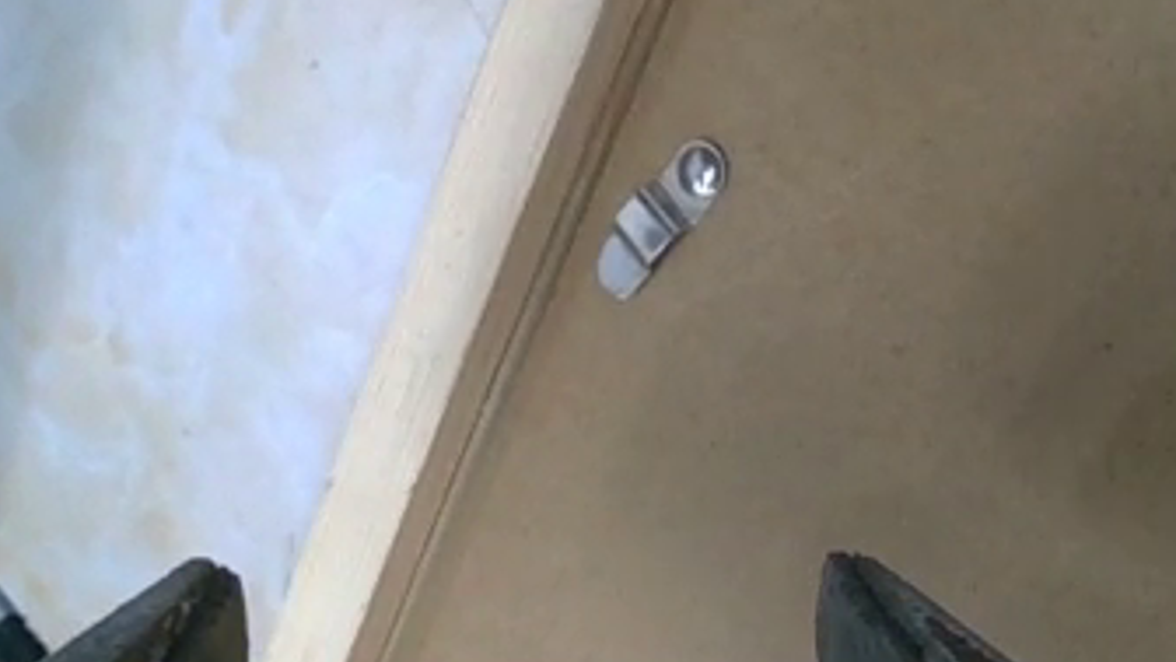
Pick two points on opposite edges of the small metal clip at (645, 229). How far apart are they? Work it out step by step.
Real size ≈ 2.3 cm
Endpoints: (601, 280), (719, 146)
Size in the image = √((719 - 601)² + (280 - 146)²) = 179 px
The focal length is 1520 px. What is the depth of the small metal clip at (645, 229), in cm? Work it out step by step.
Depth = focal length × real size / size in the image = 1520 × 2.3 / 179 = 19.5 cm
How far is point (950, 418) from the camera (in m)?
0.164
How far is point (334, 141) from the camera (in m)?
0.233
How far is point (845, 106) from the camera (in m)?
0.168
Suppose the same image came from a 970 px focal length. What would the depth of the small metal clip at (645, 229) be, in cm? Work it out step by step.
Depth = focal length × real size / size in the image = 970 × 2.3 / 179 = 12.5 cm
